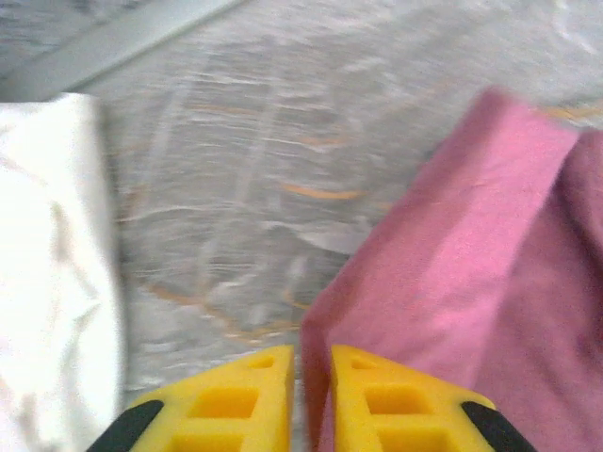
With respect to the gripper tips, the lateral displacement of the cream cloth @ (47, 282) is 9.8 centimeters to the left.
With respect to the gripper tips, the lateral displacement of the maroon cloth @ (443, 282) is 3.5 centimeters to the right.
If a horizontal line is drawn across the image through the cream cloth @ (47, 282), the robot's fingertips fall below it.
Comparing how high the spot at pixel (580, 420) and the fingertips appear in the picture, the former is lower.
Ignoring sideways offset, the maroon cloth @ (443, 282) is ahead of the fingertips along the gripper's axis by 1.3 centimeters.
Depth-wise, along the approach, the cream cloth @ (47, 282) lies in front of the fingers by 4.4 centimeters.
